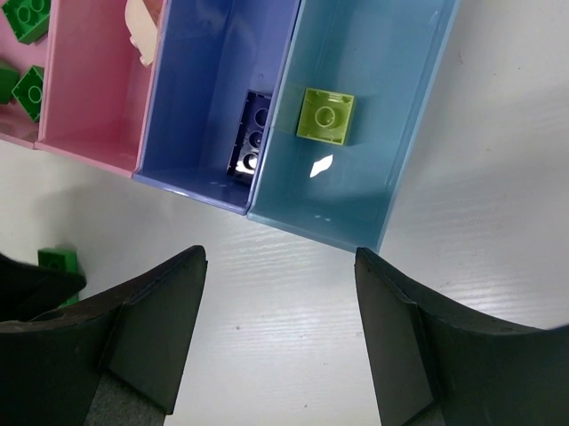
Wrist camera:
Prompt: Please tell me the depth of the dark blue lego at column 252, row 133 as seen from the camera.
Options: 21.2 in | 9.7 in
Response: 9.7 in

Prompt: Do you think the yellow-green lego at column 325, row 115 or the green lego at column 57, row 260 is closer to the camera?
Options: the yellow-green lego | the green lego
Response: the yellow-green lego

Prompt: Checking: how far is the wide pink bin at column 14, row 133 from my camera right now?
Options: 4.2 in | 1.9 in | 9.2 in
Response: 9.2 in

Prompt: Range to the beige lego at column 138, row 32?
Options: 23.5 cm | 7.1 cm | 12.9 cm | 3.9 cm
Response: 23.5 cm

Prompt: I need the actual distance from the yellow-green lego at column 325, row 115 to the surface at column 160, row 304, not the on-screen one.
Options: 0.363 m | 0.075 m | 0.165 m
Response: 0.165 m

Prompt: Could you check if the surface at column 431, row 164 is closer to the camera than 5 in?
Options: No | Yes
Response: No

